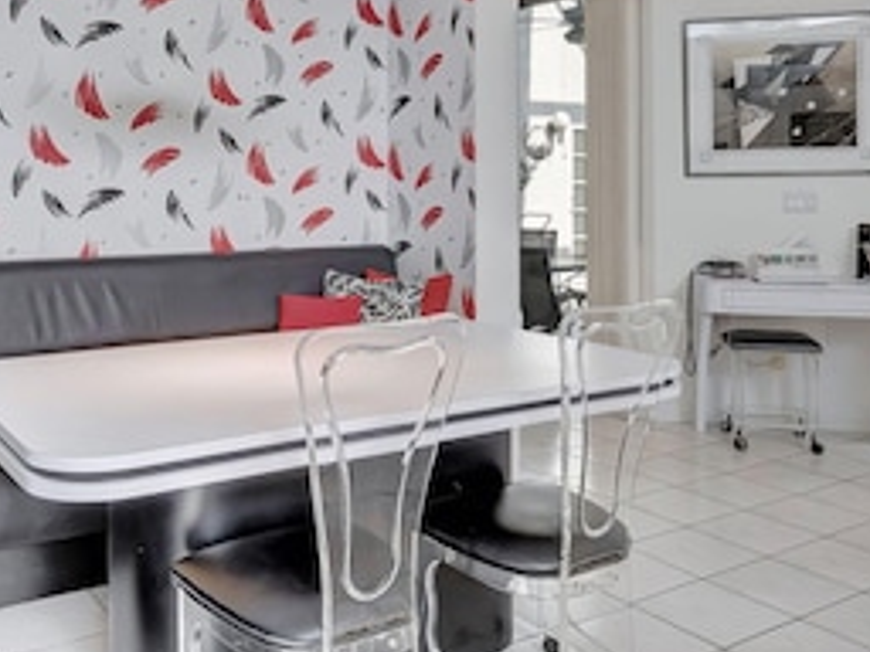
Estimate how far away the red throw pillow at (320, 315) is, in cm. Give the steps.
Endpoints: (276, 312), (362, 312)
True size ≈ 34.9 cm
Size in the image = 362 - 276 = 86 px
Focal length ≈ 1000 px
Distance from the camera = focal length * true size / size in the image = 1000 * 34.9 / 86 = 405.8 cm
